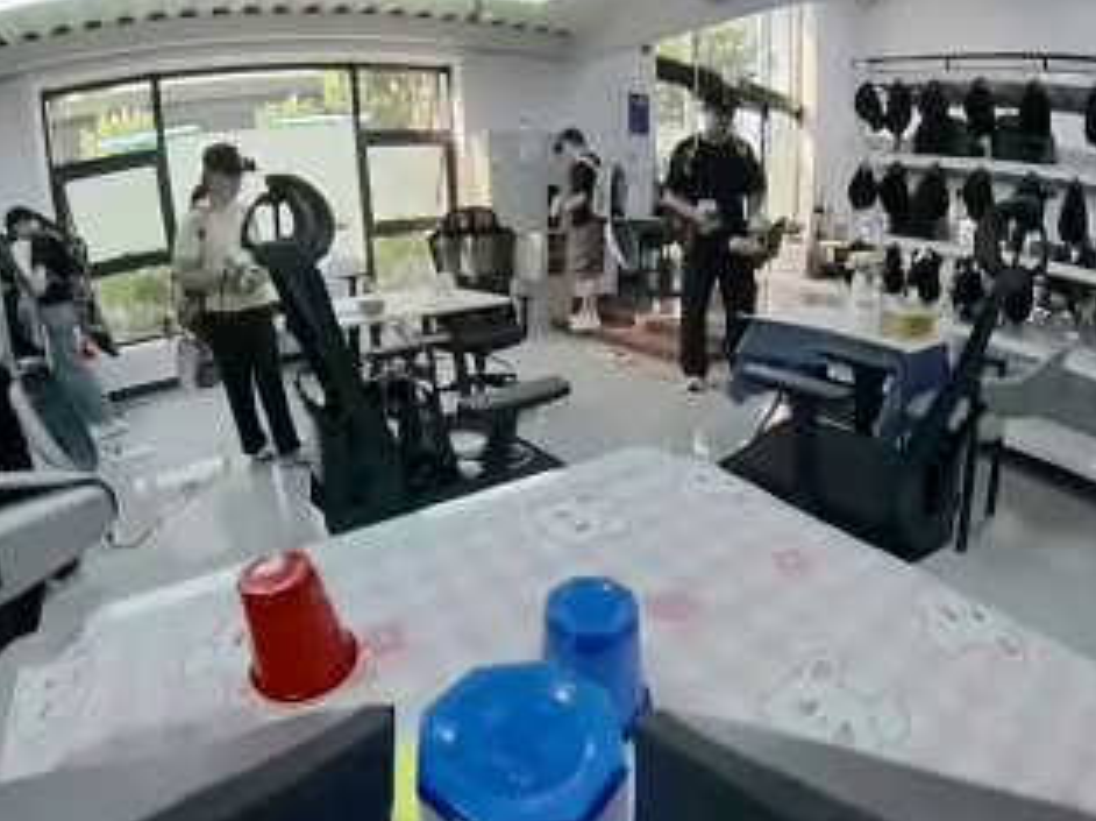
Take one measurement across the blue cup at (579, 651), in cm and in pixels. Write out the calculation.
Actual size ≈ 4.9 cm
Endpoints: (542, 651), (640, 651)
Size in pixels = 640 - 542 = 98 px
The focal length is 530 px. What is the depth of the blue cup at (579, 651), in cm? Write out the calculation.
Distance from the camera = focal length · actual size / size in pixels = 530 · 4.9 / 98 = 26.5 cm
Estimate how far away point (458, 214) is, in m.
2.997
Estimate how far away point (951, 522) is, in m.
1.016
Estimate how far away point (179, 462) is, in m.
2.710
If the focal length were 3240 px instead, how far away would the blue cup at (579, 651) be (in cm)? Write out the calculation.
Distance from the camera = focal length · actual size / size in pixels = 3240 · 4.9 / 98 = 162.0 cm
